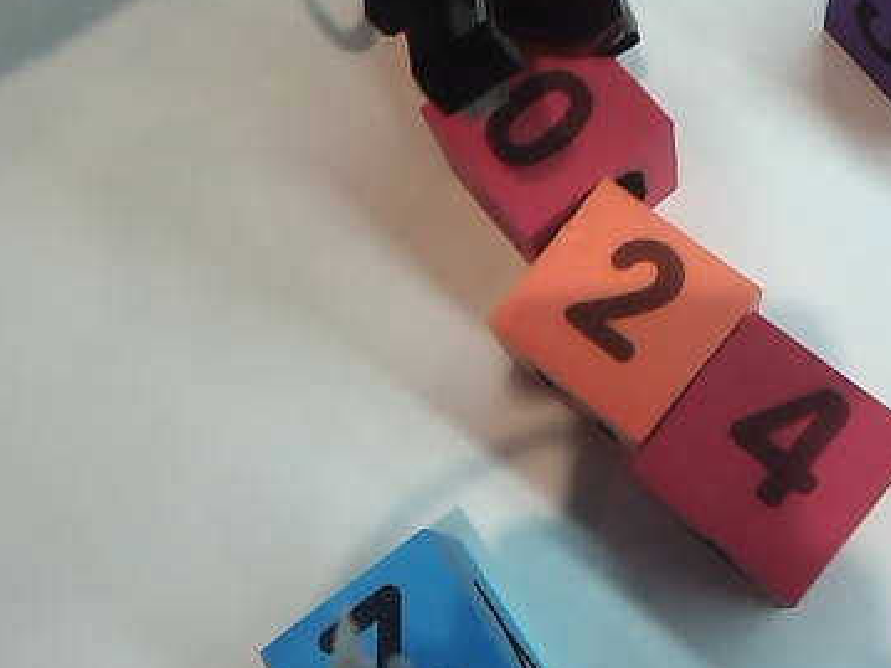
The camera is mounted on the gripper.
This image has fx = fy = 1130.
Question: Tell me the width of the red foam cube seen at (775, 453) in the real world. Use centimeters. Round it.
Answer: 5 centimeters

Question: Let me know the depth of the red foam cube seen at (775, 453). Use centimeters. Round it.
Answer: 27 centimeters

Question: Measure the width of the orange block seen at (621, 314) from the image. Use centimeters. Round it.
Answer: 5 centimeters

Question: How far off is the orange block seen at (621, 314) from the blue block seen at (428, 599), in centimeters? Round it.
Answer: 8 centimeters

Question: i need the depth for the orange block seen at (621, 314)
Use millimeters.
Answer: 286 millimeters

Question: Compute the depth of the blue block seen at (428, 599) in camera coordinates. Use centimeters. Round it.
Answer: 27 centimeters

